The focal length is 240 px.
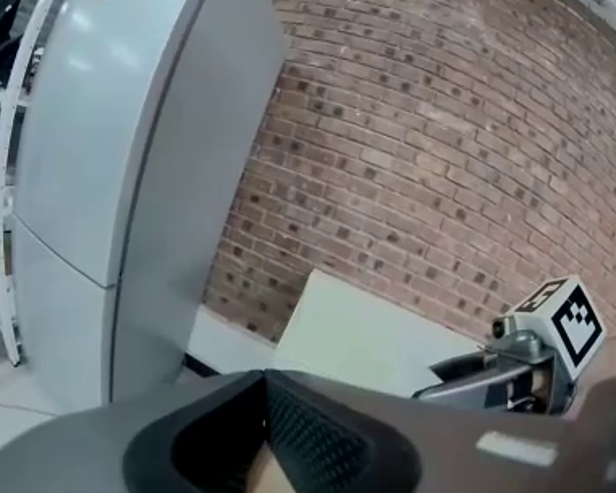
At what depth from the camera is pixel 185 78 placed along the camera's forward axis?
1.286 feet

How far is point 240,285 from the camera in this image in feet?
3.352

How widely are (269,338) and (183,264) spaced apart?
54.5 cm

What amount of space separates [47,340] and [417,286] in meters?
1.318

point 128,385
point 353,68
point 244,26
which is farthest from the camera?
point 353,68

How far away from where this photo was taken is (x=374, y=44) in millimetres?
801

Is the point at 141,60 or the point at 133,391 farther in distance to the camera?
the point at 133,391

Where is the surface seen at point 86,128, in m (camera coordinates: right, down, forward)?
(-0.427, -0.244, 0.335)

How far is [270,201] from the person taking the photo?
947 mm

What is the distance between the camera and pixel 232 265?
1.012 meters

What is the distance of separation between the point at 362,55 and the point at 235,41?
1.857 ft

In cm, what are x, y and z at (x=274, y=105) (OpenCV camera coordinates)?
(-12.0, -56.0, 88.6)

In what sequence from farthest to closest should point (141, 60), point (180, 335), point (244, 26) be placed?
point (180, 335) > point (244, 26) > point (141, 60)

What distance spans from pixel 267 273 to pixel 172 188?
1.874 ft

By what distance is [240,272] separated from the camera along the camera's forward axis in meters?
1.012

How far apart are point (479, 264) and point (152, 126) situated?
1.125 metres

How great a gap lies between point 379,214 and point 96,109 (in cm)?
89.2

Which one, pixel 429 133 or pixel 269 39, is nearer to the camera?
pixel 269 39

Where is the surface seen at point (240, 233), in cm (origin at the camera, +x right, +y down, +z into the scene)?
(-28.1, -5.5, 98.4)

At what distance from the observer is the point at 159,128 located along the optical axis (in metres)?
0.389

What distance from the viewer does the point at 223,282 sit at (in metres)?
1.030

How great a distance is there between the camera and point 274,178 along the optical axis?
3.056 feet
